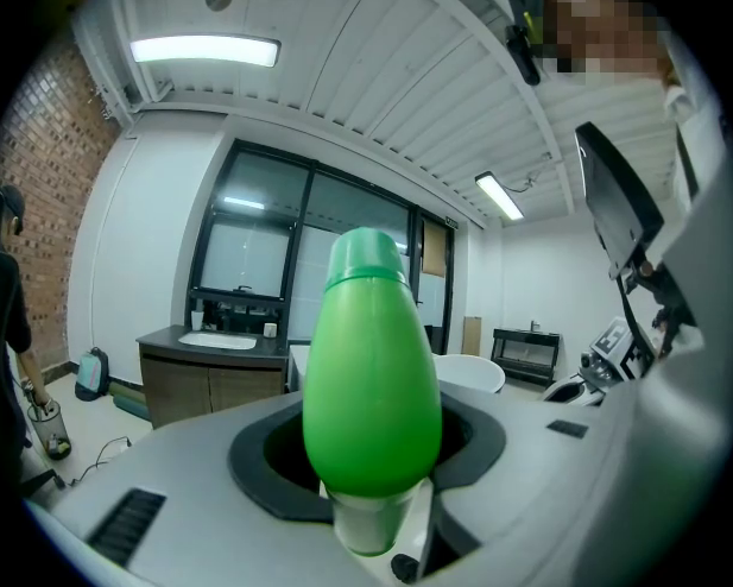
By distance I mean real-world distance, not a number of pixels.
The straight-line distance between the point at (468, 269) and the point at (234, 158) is 3.48 metres.
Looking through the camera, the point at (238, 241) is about 1.44 metres away.
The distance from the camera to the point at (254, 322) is 1.54 metres.
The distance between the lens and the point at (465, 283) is 2.68 metres.
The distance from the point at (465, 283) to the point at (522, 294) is 1.04 metres.
